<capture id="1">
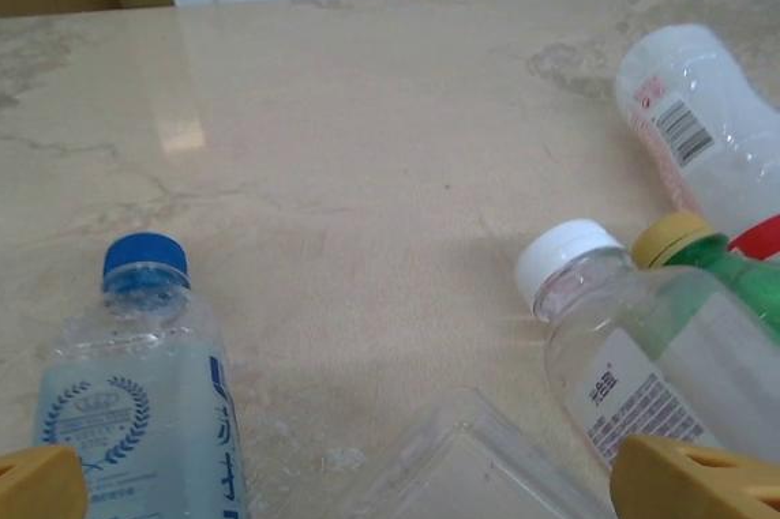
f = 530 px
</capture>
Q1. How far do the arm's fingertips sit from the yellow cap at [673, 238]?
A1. 0.183 m.

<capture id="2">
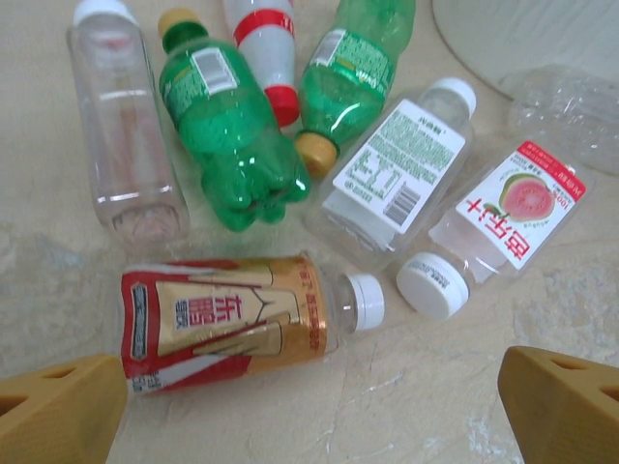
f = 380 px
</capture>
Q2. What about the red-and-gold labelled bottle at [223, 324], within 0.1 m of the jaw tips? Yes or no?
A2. Yes.

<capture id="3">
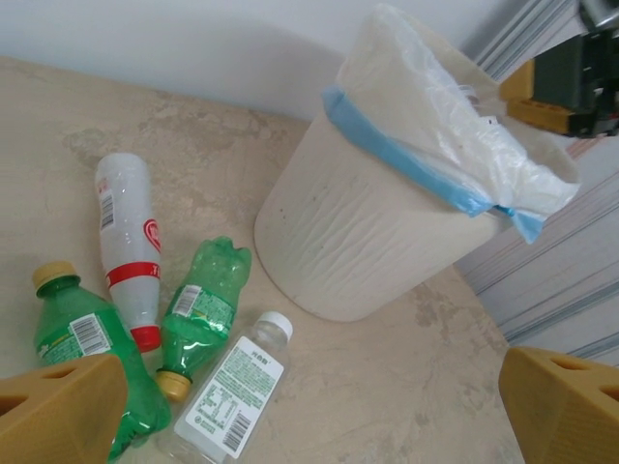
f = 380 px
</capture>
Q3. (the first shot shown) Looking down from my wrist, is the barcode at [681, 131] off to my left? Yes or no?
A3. No.

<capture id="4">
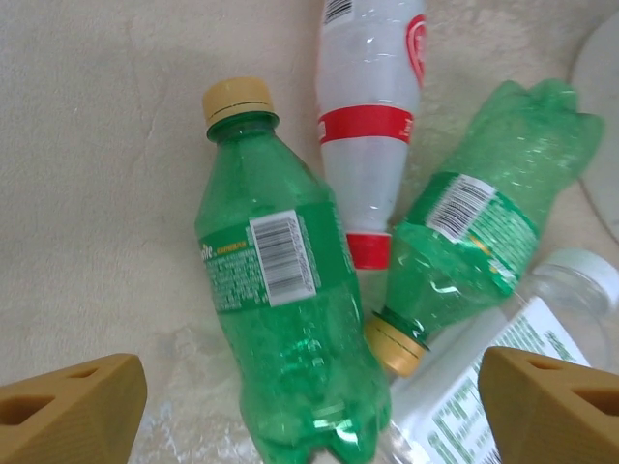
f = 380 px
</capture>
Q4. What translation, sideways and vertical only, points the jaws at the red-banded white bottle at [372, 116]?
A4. 0.029 m to the right; 0.043 m up.

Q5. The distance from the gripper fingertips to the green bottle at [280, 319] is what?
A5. 0.041 m.

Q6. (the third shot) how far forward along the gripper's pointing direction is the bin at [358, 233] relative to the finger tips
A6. 0.265 m.

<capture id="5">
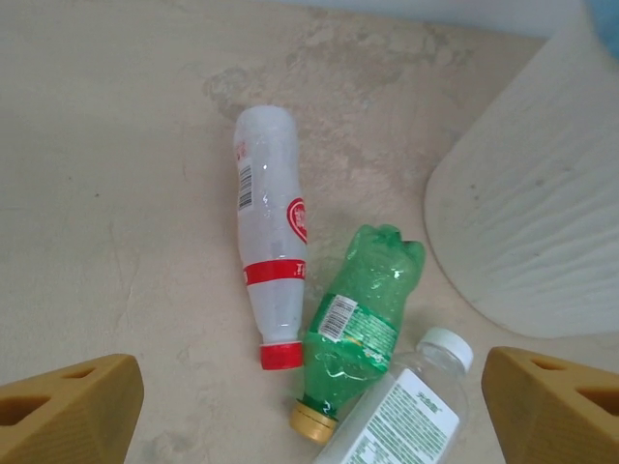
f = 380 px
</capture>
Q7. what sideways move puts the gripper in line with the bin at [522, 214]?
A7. 0.149 m to the right.

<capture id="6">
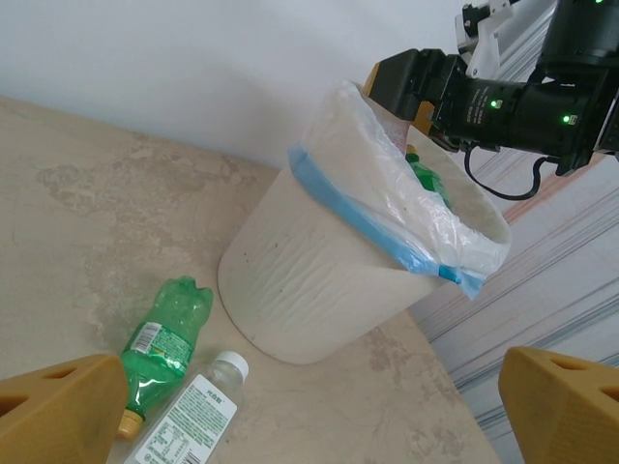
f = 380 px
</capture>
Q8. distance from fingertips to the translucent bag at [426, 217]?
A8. 0.256 m.

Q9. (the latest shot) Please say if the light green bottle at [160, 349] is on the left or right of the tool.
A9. Left.

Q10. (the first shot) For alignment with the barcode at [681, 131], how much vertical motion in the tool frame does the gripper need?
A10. 0.018 m up.

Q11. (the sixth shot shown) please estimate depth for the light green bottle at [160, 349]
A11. 0.350 m.

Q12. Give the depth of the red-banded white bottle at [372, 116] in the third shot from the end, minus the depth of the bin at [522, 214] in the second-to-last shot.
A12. -0.089 m.

